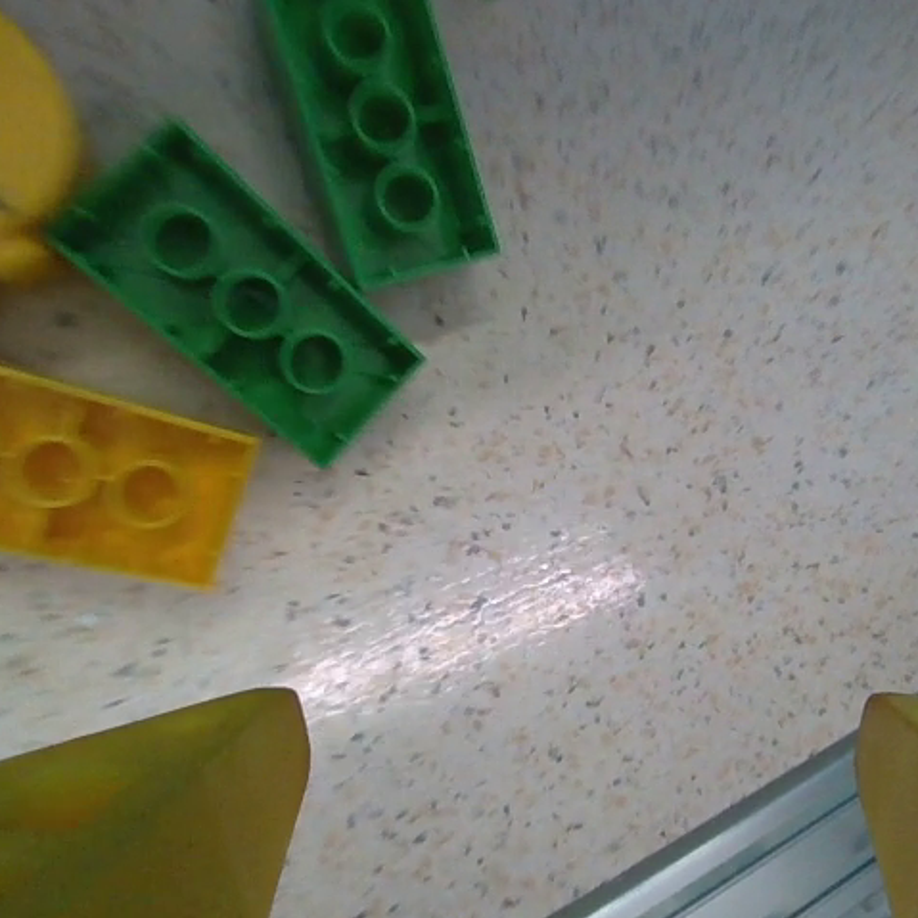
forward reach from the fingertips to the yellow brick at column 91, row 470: 5.0 centimetres
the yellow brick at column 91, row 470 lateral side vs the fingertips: left
